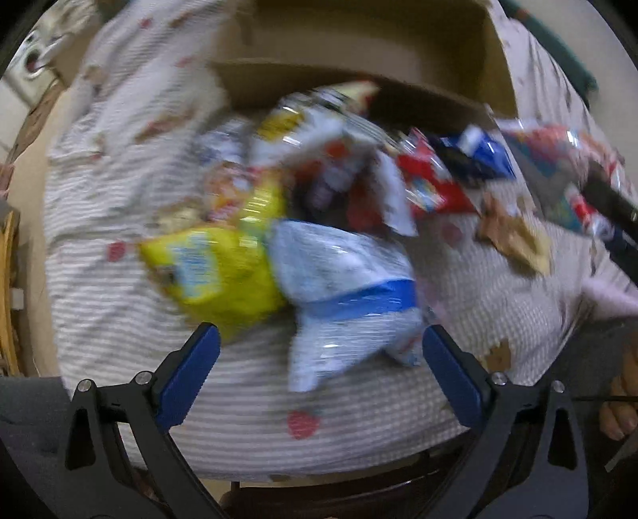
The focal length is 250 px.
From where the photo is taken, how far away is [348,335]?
12.3 cm

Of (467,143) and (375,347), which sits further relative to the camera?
(467,143)

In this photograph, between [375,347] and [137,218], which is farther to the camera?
[137,218]

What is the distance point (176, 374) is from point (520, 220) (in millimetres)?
303

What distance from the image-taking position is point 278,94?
0.179 m

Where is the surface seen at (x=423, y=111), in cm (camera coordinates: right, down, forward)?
(9.3, -13.0, 17.9)

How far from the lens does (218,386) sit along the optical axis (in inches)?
5.76

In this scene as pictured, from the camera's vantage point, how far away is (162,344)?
152 mm

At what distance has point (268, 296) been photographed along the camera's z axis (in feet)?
0.458

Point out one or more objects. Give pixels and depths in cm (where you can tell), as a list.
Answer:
- pale blue-and-white bag (343, 290): 12.5 cm
- dark blue packet (478, 155): 14.8 cm
- box (359, 36)
- yellow bag (215, 271): 12.4 cm
- red packet (434, 184): 15.2 cm

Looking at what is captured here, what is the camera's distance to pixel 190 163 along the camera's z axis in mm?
178

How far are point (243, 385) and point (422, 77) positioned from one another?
37.1 cm

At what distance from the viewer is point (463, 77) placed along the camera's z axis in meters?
0.217

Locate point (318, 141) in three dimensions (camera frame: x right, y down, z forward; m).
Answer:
(-0.001, -0.067, 0.133)

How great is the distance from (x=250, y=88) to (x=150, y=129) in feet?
0.396

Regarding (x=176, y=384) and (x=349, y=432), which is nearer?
(x=176, y=384)

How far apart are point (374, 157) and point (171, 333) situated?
0.190 m

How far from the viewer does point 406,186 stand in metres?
0.146
